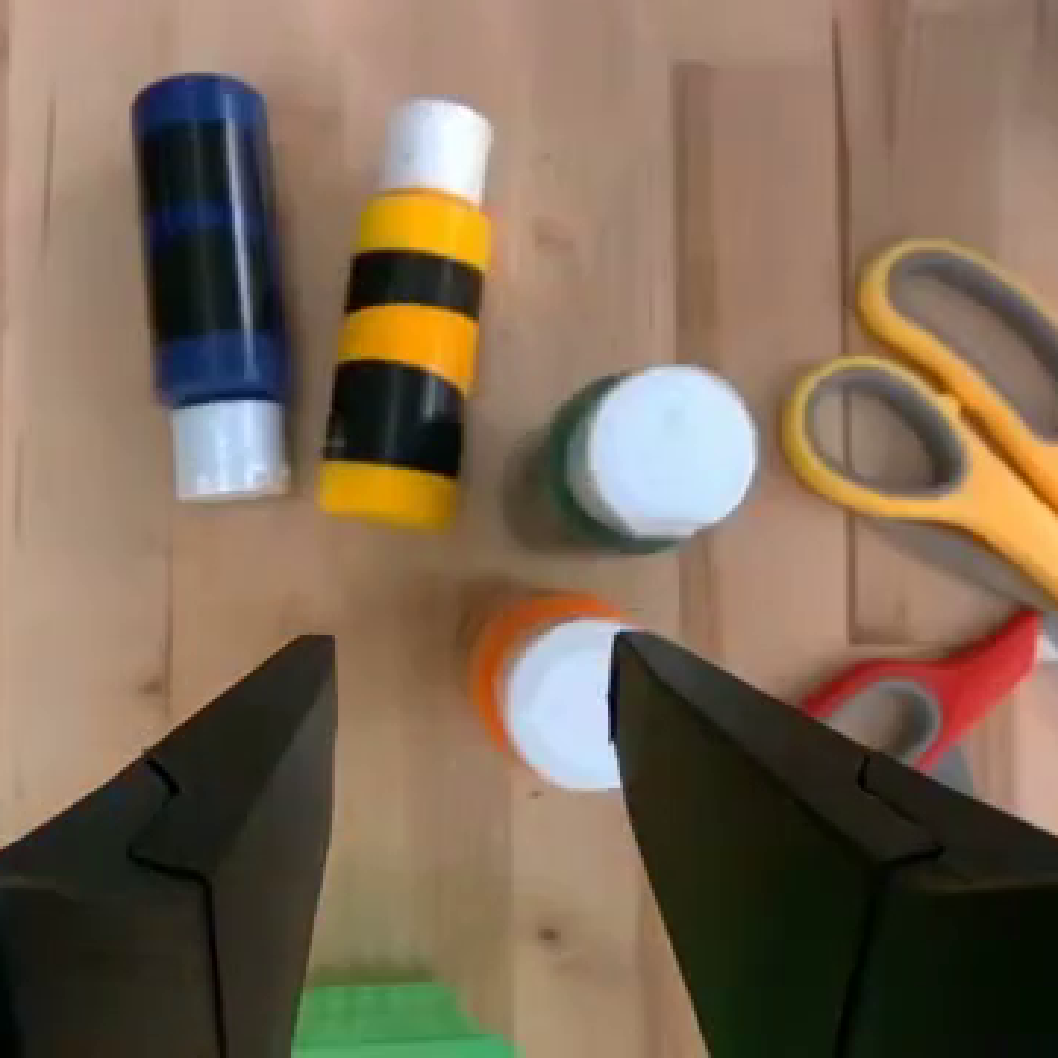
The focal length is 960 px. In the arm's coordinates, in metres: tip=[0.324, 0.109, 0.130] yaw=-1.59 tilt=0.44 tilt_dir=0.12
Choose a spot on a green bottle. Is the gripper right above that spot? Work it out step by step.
Green bottle: pixel (645, 456)
Spot straight below the gripper: (483, 659)
Gap right in the image ≈ 0.025 m
Gap up in the image ≈ 0.032 m
Image right, in the arm's axes = (cos(yaw), sin(yaw)) = (cos(-1.59), sin(-1.59)) = (-0.019, -1.000)
Image up, in the arm's axes = (-sin(yaw), cos(yaw)) = (1.000, -0.019)
Move = gap right × image right + gap up × image up = 0.025 × (-0.019, -1.000) + 0.032 × (1.000, -0.019) = (0.032, -0.026) m
Goal = tip + move = (0.324, 0.109) + (0.032, -0.026) = (0.356, 0.083) m
Distance to move = √(0.032² + (-0.026)²) = 0.041 m
Lined up (within 0.02 m)? 0.041 ≥ 0.02, so no
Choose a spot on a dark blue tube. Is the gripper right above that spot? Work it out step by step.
Dark blue tube: pixel (213, 280)
Spot straight below the gripper: (483, 659)
Gap right in the image ≈ -0.061 m
Gap up in the image ≈ 0.084 m
Image right, in the arm's axes = (cos(yaw), sin(yaw)) = (cos(-1.59), sin(-1.59)) = (-0.019, -1.000)
Image up, in the arm's axes = (-sin(yaw), cos(yaw)) = (1.000, -0.019)
Move = gap right × image right + gap up × image up = -0.061 × (-0.019, -1.000) + 0.084 × (1.000, -0.019) = (0.085, 0.059) m
Goal = tip + move = (0.324, 0.109) + (0.085, 0.059) = (0.409, 0.168) m
Distance to move = √(0.085² + 0.059²) = 0.103 m
Lined up (within 0.02 m)? 0.103 ≥ 0.02, so no
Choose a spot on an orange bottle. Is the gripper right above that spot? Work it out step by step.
Orange bottle: pixel (562, 692)
Spot straight below the gripper: (483, 659)
Gap right in the image ≈ 0.012 m
Gap up in the image ≈ -0.004 m
Image right, in the arm's axes = (cos(yaw), sin(yaw)) = (cos(-1.59), sin(-1.59)) = (-0.019, -1.000)
Image up, in the arm's axes = (-sin(yaw), cos(yaw)) = (1.000, -0.019)
Move = gap right × image right + gap up × image up = 0.012 × (-0.019, -1.000) + (-0.004) × (1.000, -0.019) = (-0.004, -0.012) m
Goal = tip + move = (0.324, 0.109) + (-0.004, -0.012) = (0.320, 0.097) m
Distance to move = √((-0.004)² + (-0.012)²) = 0.013 m
Lined up (within 0.02 m)? 0.013 < 0.02, so yes
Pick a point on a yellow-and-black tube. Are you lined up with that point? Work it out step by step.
Yellow-and-black tube: pixel (409, 315)
Spot straight below the gripper: (483, 659)
Gap right in the image ≈ -0.015 m
Gap up in the image ≈ 0.075 m
Image right, in the arm's axes = (cos(yaw), sin(yaw)) = (cos(-1.59), sin(-1.59)) = (-0.019, -1.000)
Image up, in the arm's axes = (-sin(yaw), cos(yaw)) = (1.000, -0.019)
Move = gap right × image right + gap up × image up = -0.015 × (-0.019, -1.000) + 0.075 × (1.000, -0.019) = (0.075, 0.014) m
Goal = tip + move = (0.324, 0.109) + (0.075, 0.014) = (0.399, 0.123) m
Distance to move = √(0.075² + 0.014²) = 0.076 m
Lined up (within 0.02 m)? 0.076 ≥ 0.02, so no
